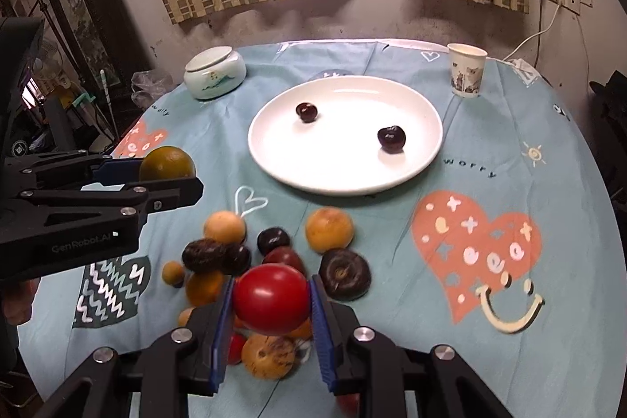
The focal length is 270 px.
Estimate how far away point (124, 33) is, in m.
1.145
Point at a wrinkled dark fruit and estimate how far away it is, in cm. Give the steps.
Location: (344, 272)
Edges: (335, 248), (355, 299)
Size in the image = √((355 − 335)² + (299 − 248)²) = 55 px
Real size ≈ 4.7 cm
Distance from the camera = focal length × real size / size in the image = 270 × 4.7 / 55 = 23.1 cm
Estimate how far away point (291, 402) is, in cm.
18.3
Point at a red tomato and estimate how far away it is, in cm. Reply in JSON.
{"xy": [271, 298], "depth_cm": 10.4}
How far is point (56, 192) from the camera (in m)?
0.096
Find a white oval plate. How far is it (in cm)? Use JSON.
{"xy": [330, 156], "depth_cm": 32.9}
